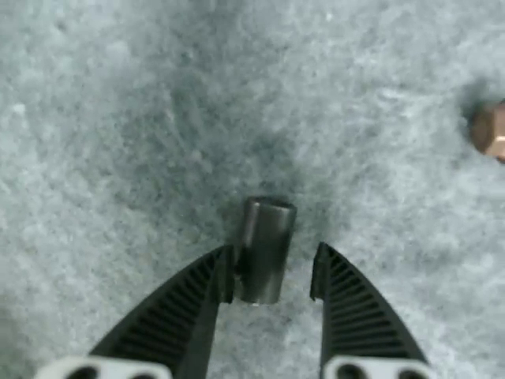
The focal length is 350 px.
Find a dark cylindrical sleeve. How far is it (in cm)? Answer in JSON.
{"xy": [266, 237], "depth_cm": 11.6}
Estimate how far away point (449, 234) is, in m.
0.117
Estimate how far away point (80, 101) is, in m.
0.139
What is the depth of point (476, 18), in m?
0.111
